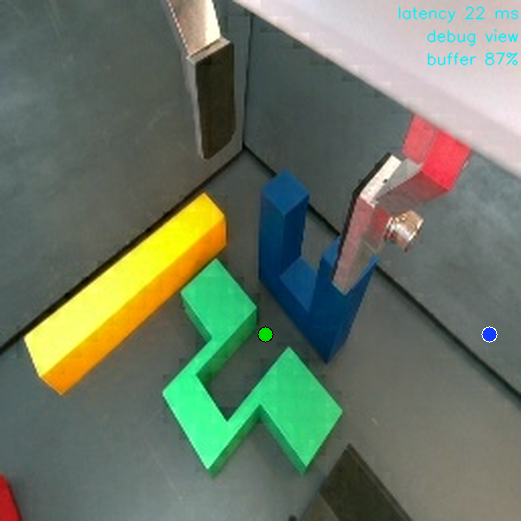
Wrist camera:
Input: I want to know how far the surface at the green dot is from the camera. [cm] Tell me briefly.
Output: Close to 31.9 centimeters.
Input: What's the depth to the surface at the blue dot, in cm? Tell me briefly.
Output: Roughly 29.4 centimeters from the viewpoint.
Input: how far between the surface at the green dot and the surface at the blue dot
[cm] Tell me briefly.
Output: Somewhere around 20.9 centimeters.
